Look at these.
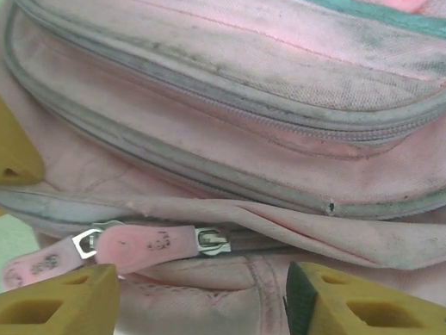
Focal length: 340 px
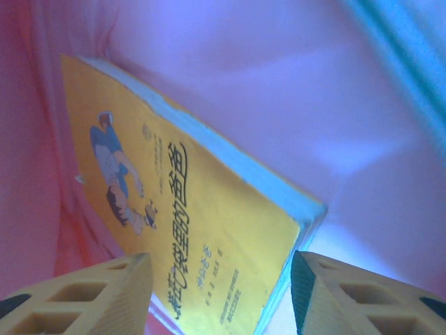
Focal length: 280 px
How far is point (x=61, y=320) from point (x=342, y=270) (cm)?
Approximately 7.1 centimeters.

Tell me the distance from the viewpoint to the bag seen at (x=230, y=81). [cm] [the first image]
Approximately 12.0 centimeters.

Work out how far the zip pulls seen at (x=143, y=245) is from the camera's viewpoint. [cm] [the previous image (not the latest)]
Approximately 10.6 centimeters.

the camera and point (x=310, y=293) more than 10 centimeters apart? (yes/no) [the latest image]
No.

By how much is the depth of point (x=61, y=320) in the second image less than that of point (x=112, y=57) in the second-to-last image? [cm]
7.5 centimeters.

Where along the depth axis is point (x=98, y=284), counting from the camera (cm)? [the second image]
Approximately 7.1 centimeters.

